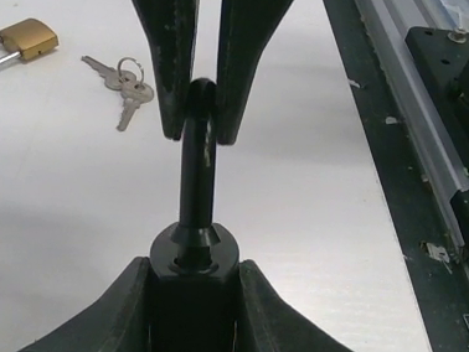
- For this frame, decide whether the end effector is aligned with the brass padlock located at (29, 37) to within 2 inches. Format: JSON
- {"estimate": false}
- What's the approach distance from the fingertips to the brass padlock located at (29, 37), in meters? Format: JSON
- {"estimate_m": 0.197}
